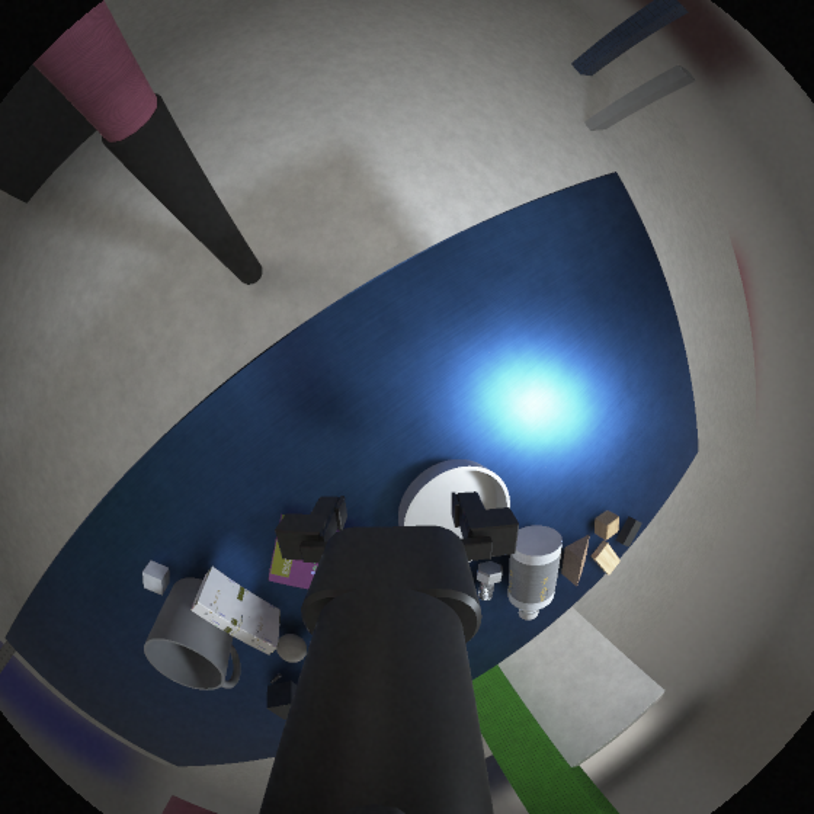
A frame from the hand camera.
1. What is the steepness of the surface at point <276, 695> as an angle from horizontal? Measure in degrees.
90°.
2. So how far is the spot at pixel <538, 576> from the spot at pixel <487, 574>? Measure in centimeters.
6.4 centimetres.
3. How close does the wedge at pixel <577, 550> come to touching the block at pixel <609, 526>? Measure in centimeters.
1.0 centimetres.
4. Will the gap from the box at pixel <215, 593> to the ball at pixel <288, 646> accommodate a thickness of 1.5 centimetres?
Yes.
